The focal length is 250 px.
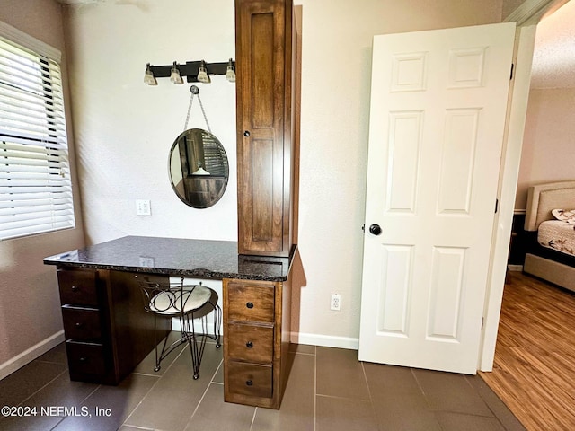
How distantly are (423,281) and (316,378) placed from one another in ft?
3.11

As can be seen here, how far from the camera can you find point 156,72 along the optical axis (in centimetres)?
183

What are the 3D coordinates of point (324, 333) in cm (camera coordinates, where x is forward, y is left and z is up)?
(195, -29, -92)

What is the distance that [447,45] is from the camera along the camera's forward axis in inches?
57.2

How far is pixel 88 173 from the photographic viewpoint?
204 cm

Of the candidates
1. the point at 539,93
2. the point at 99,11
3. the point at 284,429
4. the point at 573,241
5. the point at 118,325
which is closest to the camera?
the point at 284,429

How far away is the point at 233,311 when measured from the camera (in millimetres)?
1332

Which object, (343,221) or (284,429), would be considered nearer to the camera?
(284,429)

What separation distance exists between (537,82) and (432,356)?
13.0ft

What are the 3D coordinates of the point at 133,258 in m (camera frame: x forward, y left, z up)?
(1.50, 0.92, -0.26)

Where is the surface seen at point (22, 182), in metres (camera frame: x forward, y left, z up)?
(1.67, 1.78, 0.22)

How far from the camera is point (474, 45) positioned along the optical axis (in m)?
1.43

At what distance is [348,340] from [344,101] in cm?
177

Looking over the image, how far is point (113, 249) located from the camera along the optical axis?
5.47ft

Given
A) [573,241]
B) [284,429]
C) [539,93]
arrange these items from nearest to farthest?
[284,429]
[573,241]
[539,93]

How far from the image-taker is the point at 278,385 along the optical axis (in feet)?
4.41

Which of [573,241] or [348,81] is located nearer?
[348,81]

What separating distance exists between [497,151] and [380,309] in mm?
1217

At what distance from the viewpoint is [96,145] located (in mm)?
2006

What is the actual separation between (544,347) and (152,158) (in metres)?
3.44

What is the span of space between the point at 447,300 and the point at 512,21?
5.64 feet

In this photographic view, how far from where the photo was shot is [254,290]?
130 centimetres
